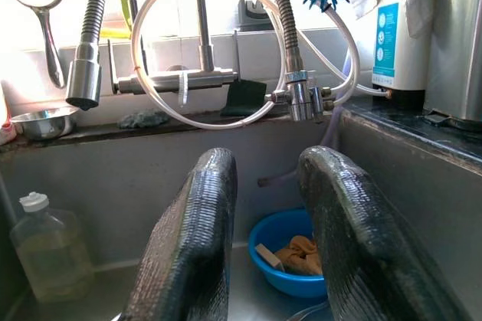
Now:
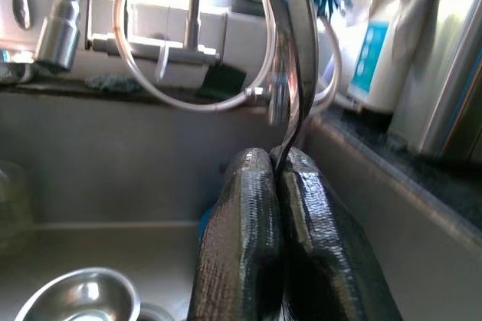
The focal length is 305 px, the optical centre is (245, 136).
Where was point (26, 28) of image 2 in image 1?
[61, 87]
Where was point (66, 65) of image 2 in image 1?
[94, 98]
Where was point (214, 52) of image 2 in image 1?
[231, 71]
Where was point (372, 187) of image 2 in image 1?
[418, 168]
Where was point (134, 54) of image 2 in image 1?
[157, 88]
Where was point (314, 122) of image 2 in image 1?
[344, 118]
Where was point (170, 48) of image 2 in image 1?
[188, 74]
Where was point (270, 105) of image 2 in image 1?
[292, 105]
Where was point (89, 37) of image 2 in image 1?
[114, 82]
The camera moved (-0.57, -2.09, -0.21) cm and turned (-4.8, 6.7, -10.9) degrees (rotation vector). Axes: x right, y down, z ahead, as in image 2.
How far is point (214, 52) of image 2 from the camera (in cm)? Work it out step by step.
In image 1: (231, 71)
Lens distortion: small
Without the rotation = (231, 71) rotated by (4.8, -6.7, 10.9) degrees = (210, 38)
Parallax in y = 38 - 52 = -14 px
Pixels from centre = 38 - 136 = -98 px
Depth = (focal length * move down - pixels from centre * move ahead) / parallax = (305 * (-2.09) - (-98) * (-0.21)) / (-14) = (-637.45 - 20.58) / (-14) = -658.03 / (-14) = 47.0 cm
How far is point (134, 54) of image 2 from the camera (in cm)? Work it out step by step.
In image 1: (157, 88)
Lens distortion: small
Without the rotation = (157, 88) rotated by (4.8, -6.7, 10.9) degrees = (129, 39)
Parallax in y = 39 - 54 = -15 px
Pixels from centre = 39 - 136 = -97 px
Depth = (focal length * move down - pixels from centre * move ahead) / parallax = (305 * (-2.09) - (-97) * (-0.21)) / (-15) = (-637.45 - 20.37) / (-15) = -657.82 / (-15) = 43.9 cm
